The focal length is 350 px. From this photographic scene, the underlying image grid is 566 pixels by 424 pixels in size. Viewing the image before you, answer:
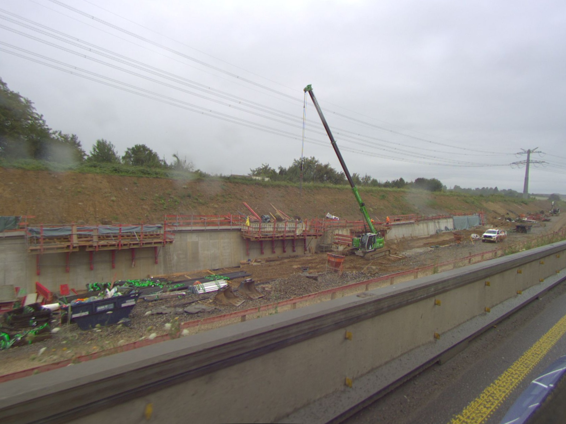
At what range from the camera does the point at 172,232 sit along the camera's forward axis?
33.7 m

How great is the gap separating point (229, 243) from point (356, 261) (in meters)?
13.5

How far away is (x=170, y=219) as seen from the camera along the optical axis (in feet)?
108

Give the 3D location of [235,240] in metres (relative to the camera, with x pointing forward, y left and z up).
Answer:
(38.40, 5.23, -2.99)

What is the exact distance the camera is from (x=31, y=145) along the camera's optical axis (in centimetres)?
4640

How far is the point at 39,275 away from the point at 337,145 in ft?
93.6

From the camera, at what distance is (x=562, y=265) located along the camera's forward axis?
26.4ft

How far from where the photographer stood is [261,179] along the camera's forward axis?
186 ft

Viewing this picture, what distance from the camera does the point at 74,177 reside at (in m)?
36.3

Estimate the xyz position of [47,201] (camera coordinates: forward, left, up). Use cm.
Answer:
(3142, 2194, 89)

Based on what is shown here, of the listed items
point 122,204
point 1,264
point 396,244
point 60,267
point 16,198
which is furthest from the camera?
point 396,244

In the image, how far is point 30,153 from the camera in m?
47.8

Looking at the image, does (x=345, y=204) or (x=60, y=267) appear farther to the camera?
(x=345, y=204)

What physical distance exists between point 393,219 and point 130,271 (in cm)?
4842

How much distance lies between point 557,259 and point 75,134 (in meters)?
81.8

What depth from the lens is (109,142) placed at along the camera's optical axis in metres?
72.8

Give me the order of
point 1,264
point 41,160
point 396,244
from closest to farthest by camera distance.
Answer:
point 1,264 → point 41,160 → point 396,244

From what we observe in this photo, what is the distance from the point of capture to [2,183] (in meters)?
31.2

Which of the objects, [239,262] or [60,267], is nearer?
[60,267]

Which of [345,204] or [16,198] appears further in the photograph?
[345,204]

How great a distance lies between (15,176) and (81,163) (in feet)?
32.3

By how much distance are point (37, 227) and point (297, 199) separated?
35.8 m

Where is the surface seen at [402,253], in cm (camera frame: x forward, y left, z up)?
(4362, -1445, -485)
